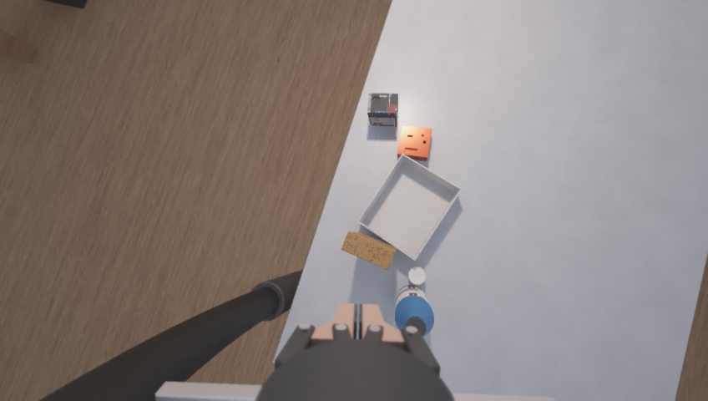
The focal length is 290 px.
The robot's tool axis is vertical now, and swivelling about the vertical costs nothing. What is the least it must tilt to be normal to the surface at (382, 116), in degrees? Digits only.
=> 88
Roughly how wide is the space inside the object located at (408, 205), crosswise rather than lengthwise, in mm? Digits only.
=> 143
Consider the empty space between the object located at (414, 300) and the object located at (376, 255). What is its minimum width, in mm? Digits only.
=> 63
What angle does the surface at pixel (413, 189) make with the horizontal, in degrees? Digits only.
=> 0
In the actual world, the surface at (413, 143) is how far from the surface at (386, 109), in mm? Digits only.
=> 99
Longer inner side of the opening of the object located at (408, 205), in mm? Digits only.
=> 175
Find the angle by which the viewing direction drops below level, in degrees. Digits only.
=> 78
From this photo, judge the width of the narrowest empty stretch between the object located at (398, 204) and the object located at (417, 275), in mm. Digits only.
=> 16
